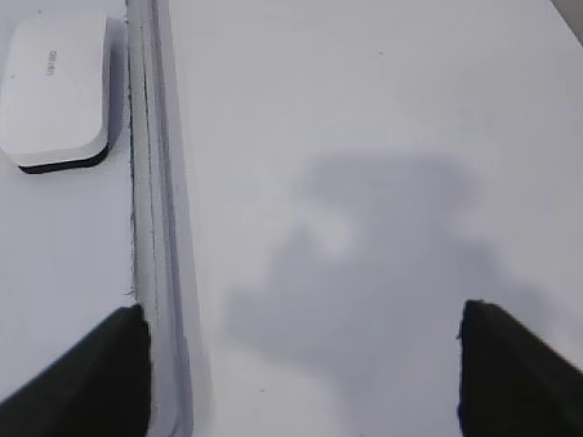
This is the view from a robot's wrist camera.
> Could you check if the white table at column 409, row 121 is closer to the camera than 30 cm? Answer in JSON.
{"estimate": false}
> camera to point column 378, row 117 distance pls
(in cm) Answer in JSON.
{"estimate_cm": 42.4}
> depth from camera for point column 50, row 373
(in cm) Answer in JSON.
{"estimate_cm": 9.4}
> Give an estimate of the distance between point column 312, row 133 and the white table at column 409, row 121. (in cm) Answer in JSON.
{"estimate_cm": 6.5}
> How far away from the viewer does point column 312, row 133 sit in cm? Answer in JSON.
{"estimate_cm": 41.9}
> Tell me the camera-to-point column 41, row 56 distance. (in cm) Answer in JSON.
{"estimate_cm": 41.5}
